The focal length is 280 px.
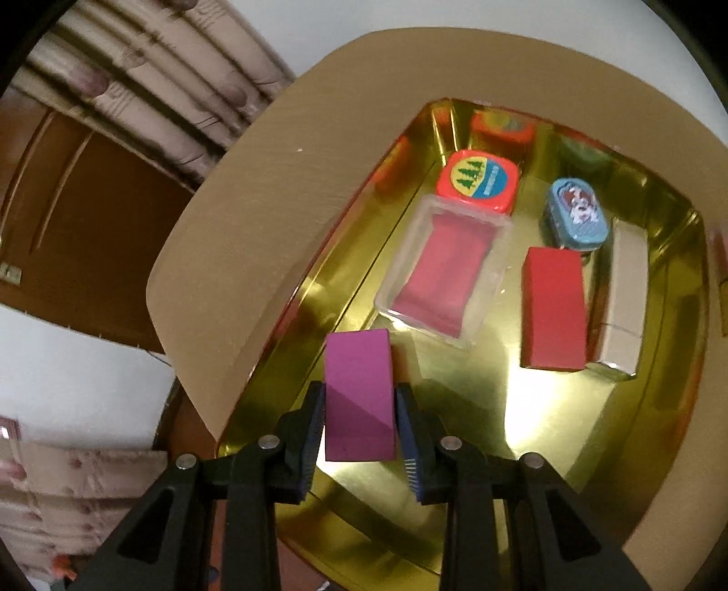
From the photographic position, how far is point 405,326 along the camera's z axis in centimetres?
15.9

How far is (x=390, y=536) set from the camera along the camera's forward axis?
0.382 ft

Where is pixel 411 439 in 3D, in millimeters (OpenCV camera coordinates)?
(16, 42, 83)

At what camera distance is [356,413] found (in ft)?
0.372

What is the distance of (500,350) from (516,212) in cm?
8.8

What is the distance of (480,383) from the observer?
0.425ft

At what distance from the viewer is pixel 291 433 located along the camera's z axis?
0.264 ft

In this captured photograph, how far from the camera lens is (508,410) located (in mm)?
118

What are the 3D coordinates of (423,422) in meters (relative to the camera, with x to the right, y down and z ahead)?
(0.021, 0.039, 0.089)

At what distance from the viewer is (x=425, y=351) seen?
14.9cm

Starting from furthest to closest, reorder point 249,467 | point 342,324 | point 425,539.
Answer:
point 342,324 → point 425,539 → point 249,467

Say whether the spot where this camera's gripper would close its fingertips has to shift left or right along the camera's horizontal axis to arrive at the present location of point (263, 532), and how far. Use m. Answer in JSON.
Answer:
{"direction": "left", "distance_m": 0.022}

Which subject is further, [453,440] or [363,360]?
[363,360]

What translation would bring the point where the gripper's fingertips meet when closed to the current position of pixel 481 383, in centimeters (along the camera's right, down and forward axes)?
(5.9, 0.0, 0.0)

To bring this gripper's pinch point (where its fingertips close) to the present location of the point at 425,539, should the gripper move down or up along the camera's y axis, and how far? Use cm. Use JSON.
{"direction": "down", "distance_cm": 8.5}

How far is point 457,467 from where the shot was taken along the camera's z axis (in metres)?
0.063

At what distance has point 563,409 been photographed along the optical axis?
0.336 feet

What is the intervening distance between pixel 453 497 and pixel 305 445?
4.5 cm

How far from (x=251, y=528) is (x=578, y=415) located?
138mm

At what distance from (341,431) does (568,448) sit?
0.109m

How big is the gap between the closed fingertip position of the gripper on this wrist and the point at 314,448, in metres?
0.048

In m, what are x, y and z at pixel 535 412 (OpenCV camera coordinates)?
(0.085, 0.050, 0.111)

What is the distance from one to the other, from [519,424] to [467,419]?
2.7 cm

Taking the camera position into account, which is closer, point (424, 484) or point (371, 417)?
point (424, 484)

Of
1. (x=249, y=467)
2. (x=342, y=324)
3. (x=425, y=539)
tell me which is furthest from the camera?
(x=342, y=324)

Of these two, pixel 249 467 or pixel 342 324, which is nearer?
pixel 249 467
